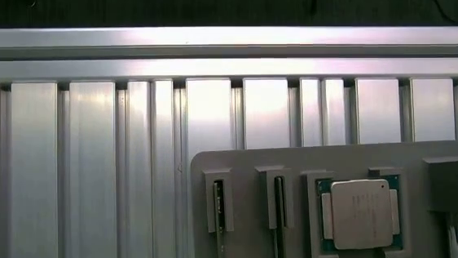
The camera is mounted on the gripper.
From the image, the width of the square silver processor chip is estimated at 1.5 inches.
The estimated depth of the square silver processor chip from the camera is 7.8 inches.
